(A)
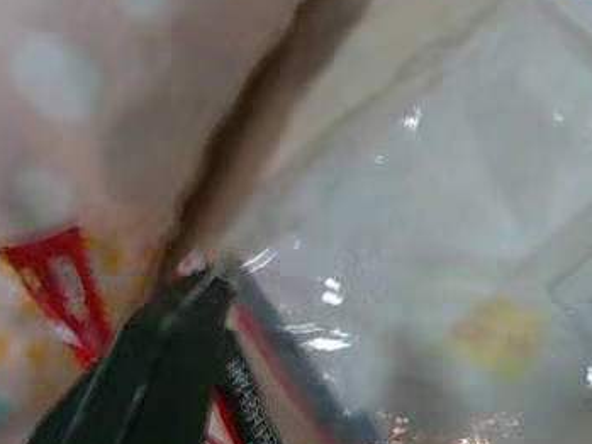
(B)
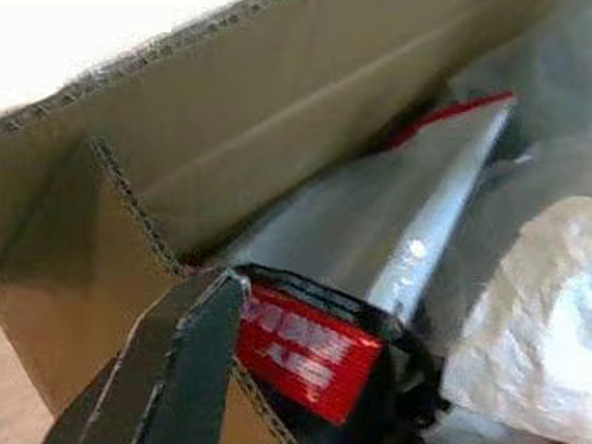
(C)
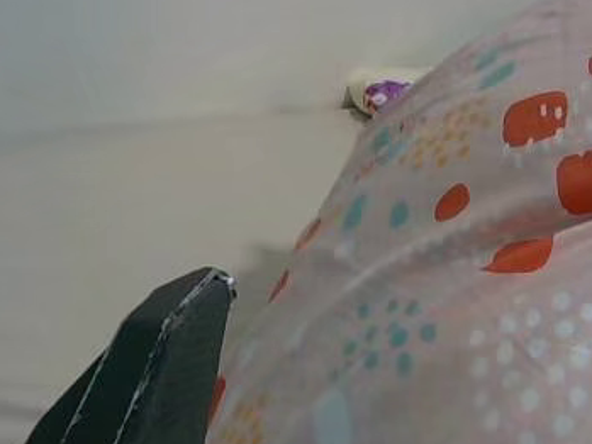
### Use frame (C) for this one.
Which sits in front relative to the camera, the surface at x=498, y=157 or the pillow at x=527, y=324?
pillow at x=527, y=324

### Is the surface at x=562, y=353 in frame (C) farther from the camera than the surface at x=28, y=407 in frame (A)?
no

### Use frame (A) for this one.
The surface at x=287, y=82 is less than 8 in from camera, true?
no

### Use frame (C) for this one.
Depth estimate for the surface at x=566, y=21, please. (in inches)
12.4

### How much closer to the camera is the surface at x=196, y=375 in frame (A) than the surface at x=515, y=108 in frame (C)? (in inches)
7.6

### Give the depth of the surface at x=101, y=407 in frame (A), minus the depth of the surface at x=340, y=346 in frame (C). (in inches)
-6.8

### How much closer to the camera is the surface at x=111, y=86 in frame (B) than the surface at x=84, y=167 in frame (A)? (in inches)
2.1

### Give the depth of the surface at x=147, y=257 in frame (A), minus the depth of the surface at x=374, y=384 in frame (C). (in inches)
1.5

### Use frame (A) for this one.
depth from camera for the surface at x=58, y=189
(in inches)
9.3

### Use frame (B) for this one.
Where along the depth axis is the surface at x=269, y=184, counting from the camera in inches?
12.6

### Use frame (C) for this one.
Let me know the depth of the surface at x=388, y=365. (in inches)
8.8

